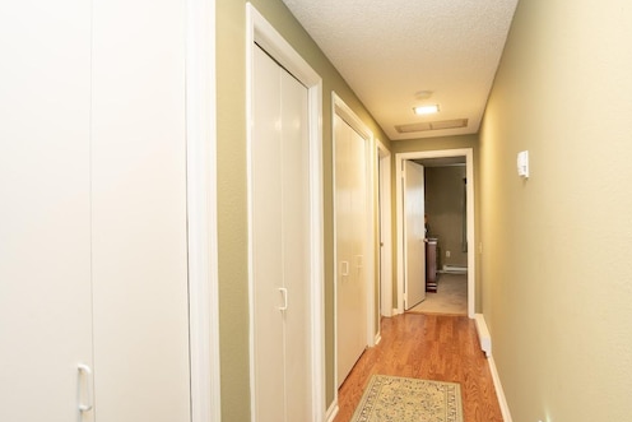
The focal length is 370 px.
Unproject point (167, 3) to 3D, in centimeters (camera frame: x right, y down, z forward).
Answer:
(-49, -68, 119)

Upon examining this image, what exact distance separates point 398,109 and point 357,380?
2607mm

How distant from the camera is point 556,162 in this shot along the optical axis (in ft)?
4.31

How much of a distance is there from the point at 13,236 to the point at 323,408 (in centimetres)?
216

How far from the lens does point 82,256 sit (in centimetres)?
87

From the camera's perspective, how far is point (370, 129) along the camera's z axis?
3862 mm

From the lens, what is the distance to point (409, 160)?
211 inches

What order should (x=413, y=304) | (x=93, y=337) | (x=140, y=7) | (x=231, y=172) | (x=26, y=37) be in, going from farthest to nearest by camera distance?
1. (x=413, y=304)
2. (x=231, y=172)
3. (x=140, y=7)
4. (x=93, y=337)
5. (x=26, y=37)

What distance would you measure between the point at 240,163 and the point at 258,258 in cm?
45

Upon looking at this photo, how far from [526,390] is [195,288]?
65.4 inches

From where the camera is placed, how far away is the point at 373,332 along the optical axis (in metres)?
3.95

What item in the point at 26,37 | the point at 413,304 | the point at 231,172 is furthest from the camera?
the point at 413,304

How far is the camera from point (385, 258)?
16.2 ft

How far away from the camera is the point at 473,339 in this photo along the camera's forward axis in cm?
409

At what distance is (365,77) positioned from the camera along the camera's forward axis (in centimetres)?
295

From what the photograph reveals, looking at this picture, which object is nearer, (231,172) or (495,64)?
(231,172)

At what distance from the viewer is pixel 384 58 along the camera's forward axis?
2.60 m

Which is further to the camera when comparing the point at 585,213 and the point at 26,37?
the point at 585,213

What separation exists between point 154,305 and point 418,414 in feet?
7.00

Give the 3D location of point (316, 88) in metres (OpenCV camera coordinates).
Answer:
(0.00, -0.79, 2.40)

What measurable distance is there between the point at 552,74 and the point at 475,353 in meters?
3.09

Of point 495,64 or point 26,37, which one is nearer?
point 26,37

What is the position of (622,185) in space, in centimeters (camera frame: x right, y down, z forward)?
(65, -5, 81)
